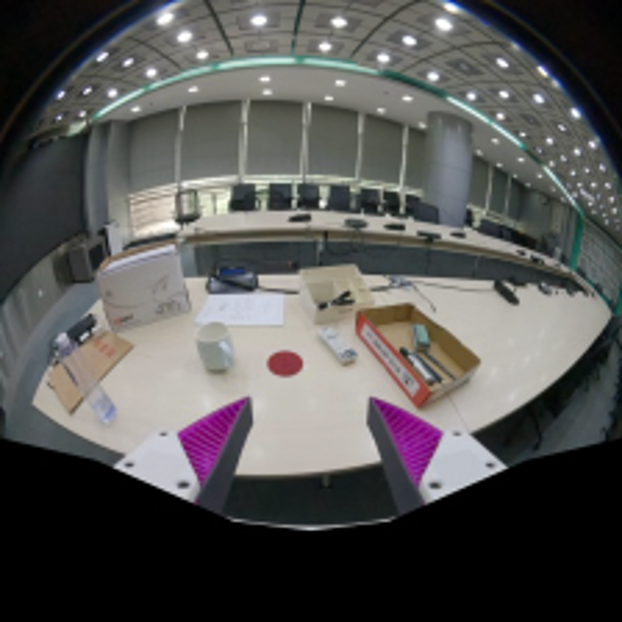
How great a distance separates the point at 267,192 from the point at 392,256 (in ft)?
10.29

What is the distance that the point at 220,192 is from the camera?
14.721ft

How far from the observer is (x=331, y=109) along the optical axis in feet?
13.46

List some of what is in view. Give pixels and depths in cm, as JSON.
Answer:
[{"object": "flat red disc", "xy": [287, 362], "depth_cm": 61.3}, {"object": "light tabletop", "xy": [306, 404], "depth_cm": 50.3}]

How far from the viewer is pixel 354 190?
535.5 cm

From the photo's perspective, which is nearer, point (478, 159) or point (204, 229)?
point (204, 229)

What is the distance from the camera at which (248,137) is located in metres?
4.02

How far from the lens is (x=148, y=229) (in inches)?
166.42

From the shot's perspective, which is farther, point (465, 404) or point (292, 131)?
point (292, 131)

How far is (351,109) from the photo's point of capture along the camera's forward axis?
417.8 cm

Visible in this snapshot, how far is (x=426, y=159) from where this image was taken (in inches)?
149.83

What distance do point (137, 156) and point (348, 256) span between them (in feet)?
16.37

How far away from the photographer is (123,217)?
11.605ft

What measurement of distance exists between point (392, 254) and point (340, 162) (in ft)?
11.48

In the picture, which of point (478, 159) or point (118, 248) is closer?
point (118, 248)

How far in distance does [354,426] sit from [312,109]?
5903 mm

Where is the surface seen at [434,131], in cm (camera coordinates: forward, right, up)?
(326.4, 238.5, 347.6)

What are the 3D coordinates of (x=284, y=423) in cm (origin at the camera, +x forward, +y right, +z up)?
(45.6, -5.7, -23.3)
